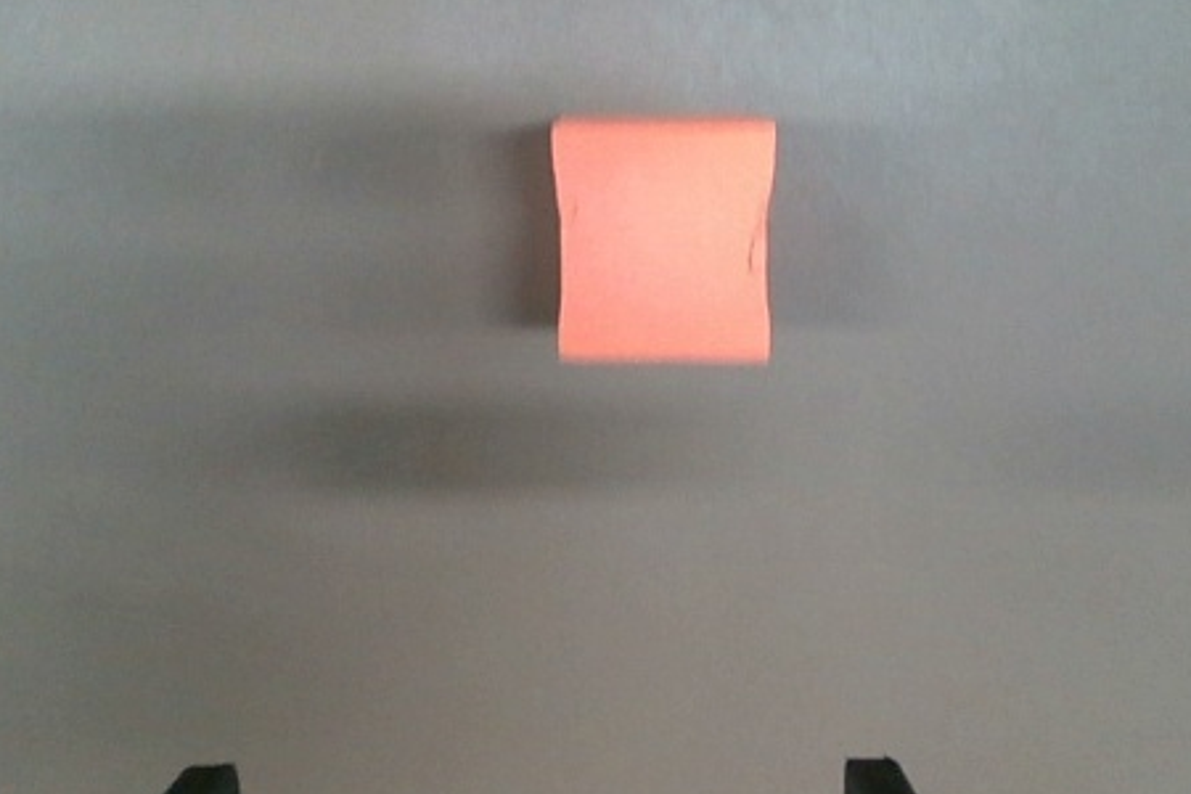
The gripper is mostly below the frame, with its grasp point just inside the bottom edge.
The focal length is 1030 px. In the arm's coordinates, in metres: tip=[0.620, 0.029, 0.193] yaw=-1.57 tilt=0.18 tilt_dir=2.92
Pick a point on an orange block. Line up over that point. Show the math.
Orange block: at (662, 197)
Spot straight below the gripper: (596, 420)
Gap right in the image: about 0.021 m
Gap up in the image: about 0.079 m
Image right, in the arm's axes = (cos(yaw), sin(yaw)) = (cos(-1.57), sin(-1.57)) = (0.001, -1.000)
Image up, in the arm's axes = (-sin(yaw), cos(yaw)) = (1.000, 0.001)
Move = gap right * image right + gap up * image up = 0.021 * (0.001, -1.000) + 0.079 * (1.000, 0.001) = (0.079, -0.021) m
Target = tip + move = (0.620, 0.029) + (0.079, -0.021) = (0.699, 0.008) m
Distance to move = sqrt(0.079^2 + (-0.021)^2) = 0.082 m
Lined up before moving (within 0.02 m)? 0.082 >= 0.02, so no
